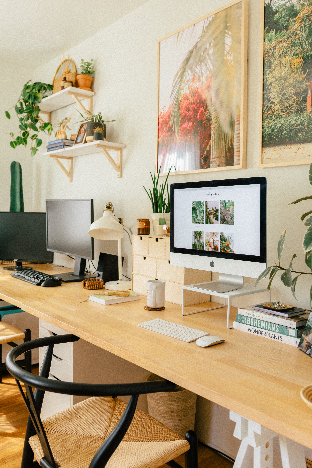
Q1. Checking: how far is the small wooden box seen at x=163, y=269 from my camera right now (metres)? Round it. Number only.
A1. 2.20

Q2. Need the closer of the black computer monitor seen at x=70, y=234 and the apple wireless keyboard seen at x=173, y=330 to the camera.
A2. apple wireless keyboard

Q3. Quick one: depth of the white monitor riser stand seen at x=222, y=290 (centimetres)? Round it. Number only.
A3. 190

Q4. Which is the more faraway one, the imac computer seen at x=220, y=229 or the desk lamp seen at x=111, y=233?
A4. desk lamp

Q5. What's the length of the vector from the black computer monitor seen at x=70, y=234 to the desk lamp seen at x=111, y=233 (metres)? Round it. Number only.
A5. 0.40

